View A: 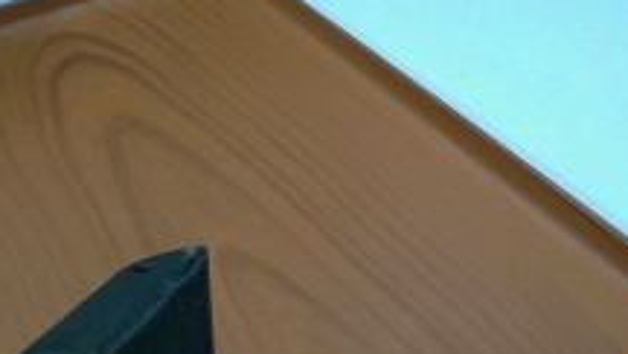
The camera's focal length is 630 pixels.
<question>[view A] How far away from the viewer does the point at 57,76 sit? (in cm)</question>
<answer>The camera is 35.1cm from the point at 57,76.</answer>
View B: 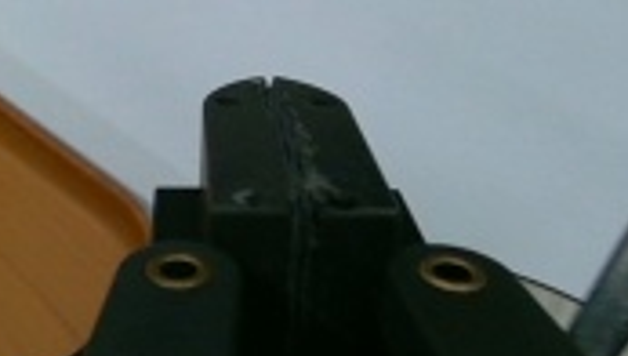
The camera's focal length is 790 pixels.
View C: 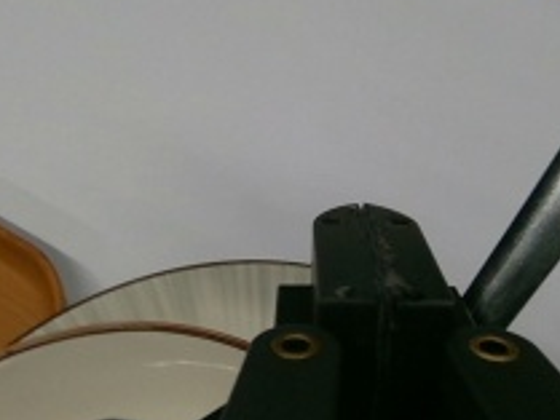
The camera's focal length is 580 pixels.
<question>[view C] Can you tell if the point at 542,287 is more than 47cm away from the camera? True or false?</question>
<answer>False</answer>
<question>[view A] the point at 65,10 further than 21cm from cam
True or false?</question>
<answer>True</answer>
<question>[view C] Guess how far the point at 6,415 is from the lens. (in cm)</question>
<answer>11.0cm.</answer>
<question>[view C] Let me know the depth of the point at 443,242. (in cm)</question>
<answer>Approximately 20.5cm.</answer>
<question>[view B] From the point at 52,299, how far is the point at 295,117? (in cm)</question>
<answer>It's about 11.9cm.</answer>
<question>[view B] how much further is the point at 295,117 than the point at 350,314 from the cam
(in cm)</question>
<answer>My estimate is 2.3cm.</answer>
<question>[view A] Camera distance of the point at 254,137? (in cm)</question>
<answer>It's about 29.9cm away.</answer>
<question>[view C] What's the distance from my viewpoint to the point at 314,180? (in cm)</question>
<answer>Its depth is about 22.0cm.</answer>
